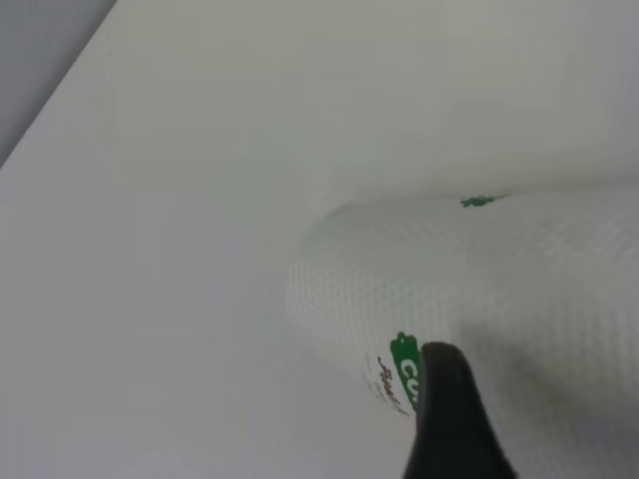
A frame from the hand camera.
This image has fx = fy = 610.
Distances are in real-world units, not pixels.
The straight-line distance between pixel (475, 196) and pixel (357, 405) is 4.1 inches.
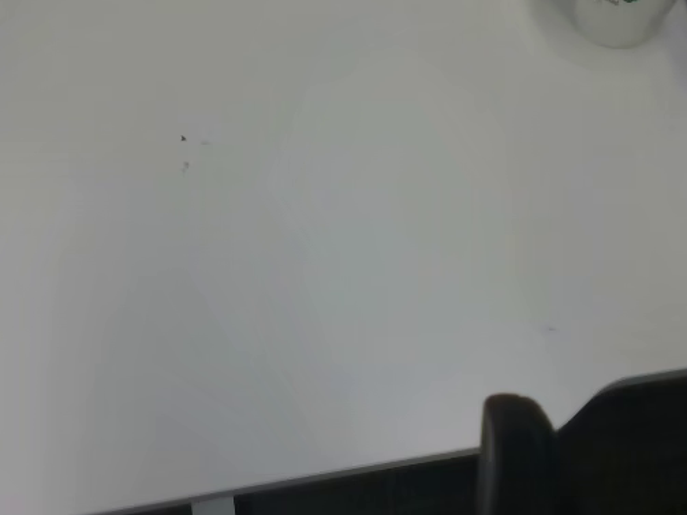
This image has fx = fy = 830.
The straight-line distance between pixel (96, 353) and pixel (522, 55) is 14.0 inches.
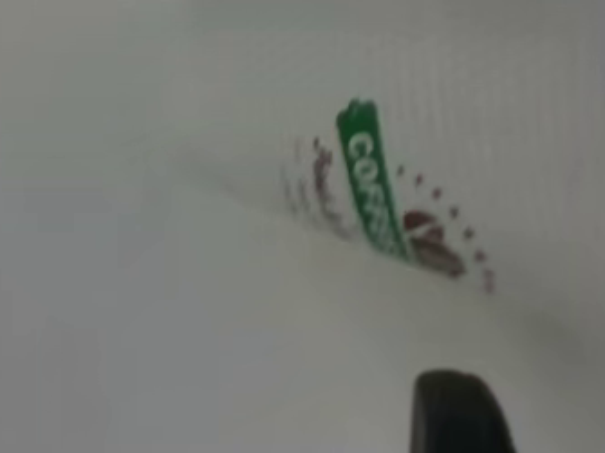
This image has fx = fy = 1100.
The straight-line distance between pixel (239, 430) and pixel (183, 342) is 1.3 inches.
